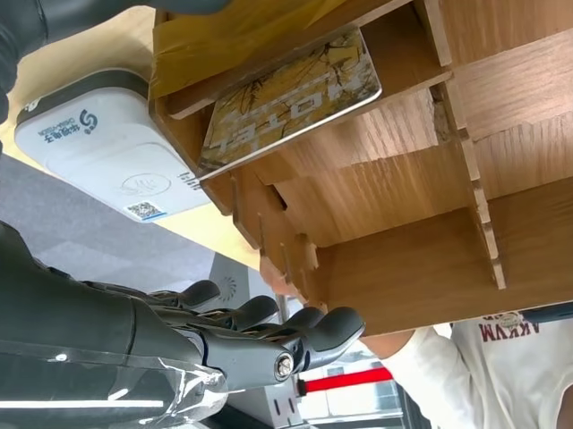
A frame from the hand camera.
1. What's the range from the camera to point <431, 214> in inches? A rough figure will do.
9 in from the camera.
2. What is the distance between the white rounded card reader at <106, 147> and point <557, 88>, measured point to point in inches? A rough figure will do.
I'd say 9 in.
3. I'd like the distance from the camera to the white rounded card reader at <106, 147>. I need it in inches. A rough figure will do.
Estimated at 9 in.
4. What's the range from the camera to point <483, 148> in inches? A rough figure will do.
About 7 in from the camera.
